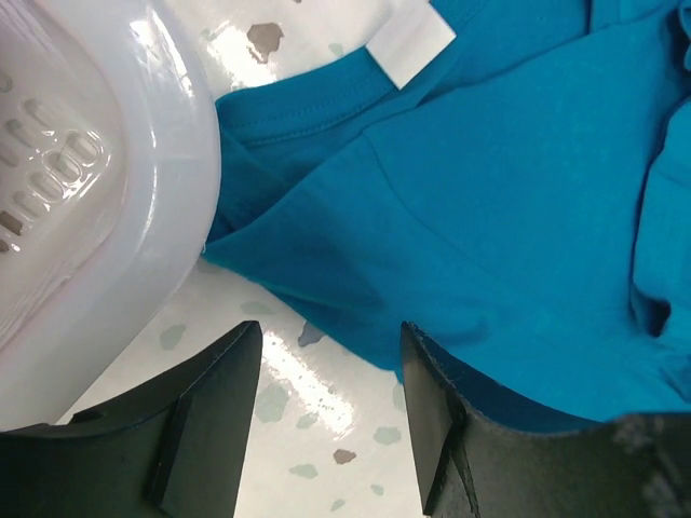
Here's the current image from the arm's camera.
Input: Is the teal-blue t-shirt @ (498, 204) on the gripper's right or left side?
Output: right
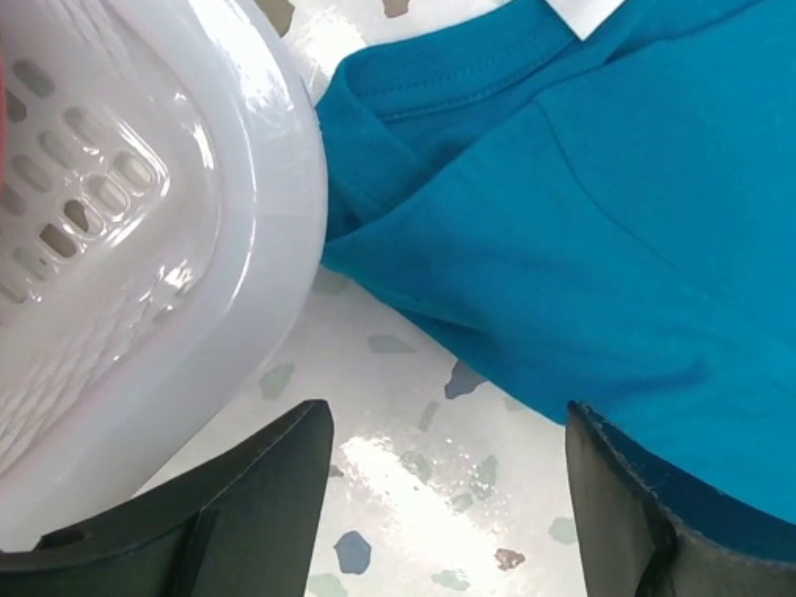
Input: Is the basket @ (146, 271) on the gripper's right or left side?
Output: left
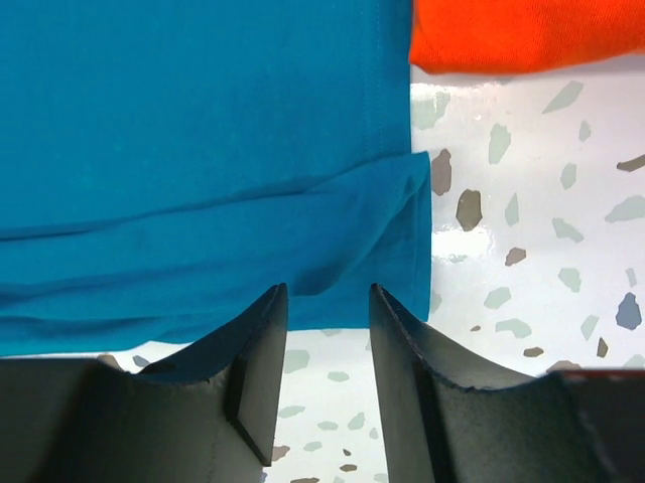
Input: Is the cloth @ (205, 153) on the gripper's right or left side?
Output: left
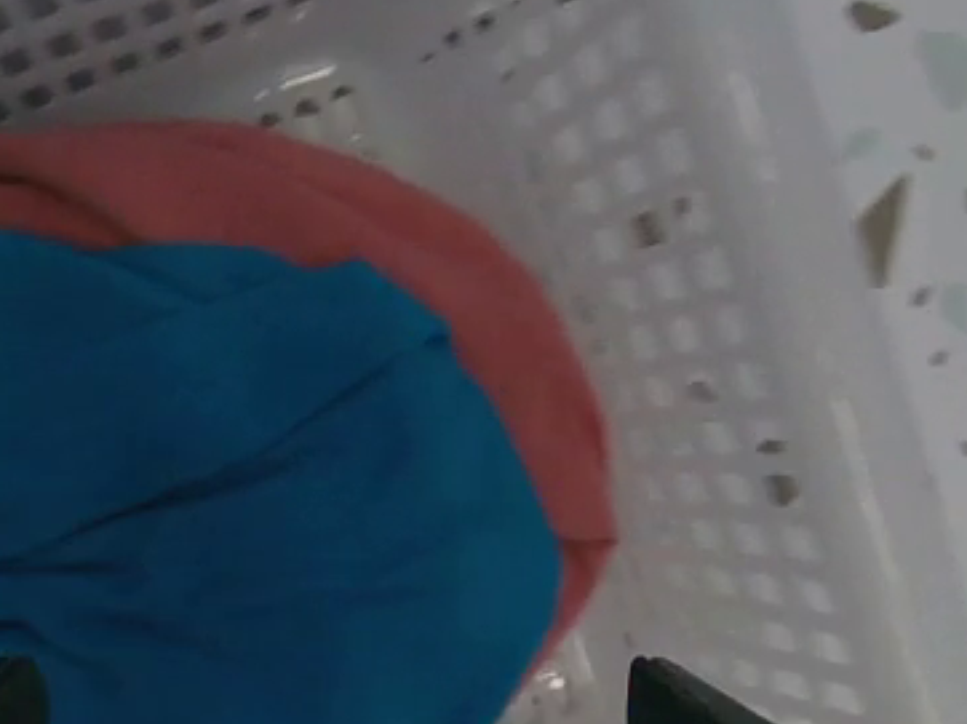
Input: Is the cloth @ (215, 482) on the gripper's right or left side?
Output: left
